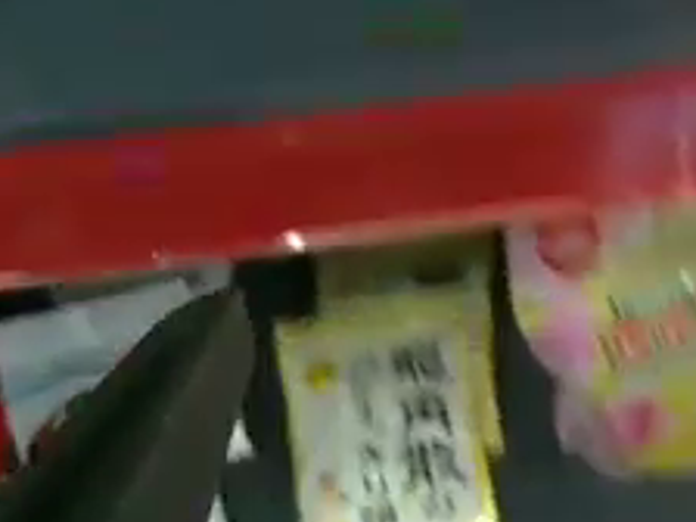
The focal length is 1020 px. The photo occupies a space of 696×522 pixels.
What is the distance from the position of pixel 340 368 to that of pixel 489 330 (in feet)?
0.355

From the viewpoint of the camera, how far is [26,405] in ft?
2.417

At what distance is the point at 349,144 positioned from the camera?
12.04 inches

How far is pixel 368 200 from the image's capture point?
0.312 meters

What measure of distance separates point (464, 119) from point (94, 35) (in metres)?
0.119

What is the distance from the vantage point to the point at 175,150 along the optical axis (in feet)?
1.017

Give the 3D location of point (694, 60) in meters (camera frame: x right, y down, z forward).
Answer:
(0.102, -0.060, 0.290)

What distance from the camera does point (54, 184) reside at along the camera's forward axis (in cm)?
31.7

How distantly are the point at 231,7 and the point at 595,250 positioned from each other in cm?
28.4

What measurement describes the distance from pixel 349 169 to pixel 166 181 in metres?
0.053

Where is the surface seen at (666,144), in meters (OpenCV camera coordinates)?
(0.097, -0.036, 0.301)

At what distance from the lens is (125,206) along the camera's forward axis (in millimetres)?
318

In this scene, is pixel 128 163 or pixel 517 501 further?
pixel 517 501

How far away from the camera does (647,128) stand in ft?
0.979

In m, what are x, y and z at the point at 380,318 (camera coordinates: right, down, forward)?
(0.026, 0.042, 0.733)

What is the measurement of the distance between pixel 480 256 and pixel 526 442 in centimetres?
14.6

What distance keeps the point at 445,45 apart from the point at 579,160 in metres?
0.052

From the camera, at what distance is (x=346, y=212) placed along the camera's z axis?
31.4 centimetres

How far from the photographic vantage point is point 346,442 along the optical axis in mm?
703
